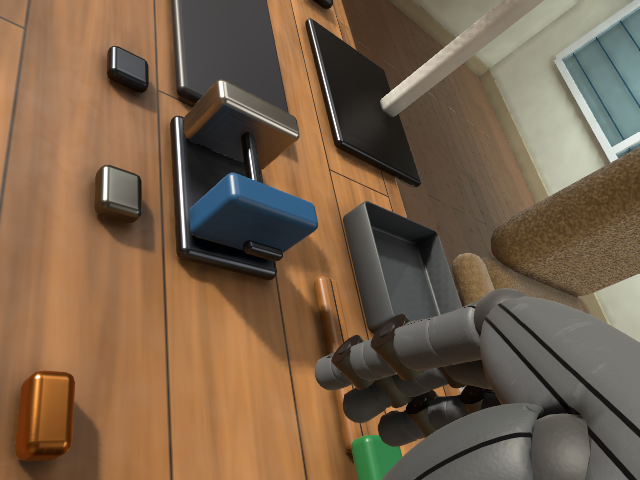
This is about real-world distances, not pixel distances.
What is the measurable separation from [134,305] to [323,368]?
0.329 meters

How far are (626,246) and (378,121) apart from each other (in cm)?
87.3

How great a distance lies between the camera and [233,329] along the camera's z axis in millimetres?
524

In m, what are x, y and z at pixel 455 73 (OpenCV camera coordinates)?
(1.283, -1.577, 5.111)

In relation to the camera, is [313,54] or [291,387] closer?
[291,387]

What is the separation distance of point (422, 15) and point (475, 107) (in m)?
0.966

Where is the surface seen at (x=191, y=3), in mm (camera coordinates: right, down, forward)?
(-170, -314, 716)

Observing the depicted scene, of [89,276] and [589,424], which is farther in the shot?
[89,276]

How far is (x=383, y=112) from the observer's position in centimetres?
100.1

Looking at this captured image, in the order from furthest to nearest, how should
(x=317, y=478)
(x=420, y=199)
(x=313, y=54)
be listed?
(x=420, y=199)
(x=313, y=54)
(x=317, y=478)

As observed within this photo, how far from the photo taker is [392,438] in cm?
17.8

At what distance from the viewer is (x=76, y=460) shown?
0.371 metres

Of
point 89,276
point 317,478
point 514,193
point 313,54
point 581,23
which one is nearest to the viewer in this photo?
point 89,276

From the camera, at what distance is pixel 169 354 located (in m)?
0.461

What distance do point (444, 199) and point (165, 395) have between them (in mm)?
3163

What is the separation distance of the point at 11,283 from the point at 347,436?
34.0cm

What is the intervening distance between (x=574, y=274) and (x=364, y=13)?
314.1cm

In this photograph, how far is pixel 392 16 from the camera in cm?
455.1

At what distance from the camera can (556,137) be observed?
4.974m

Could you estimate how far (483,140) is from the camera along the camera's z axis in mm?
4701

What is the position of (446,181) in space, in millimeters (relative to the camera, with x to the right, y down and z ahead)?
(848, -392, 3616)

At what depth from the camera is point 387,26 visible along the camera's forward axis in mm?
4323

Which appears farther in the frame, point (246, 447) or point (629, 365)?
point (246, 447)
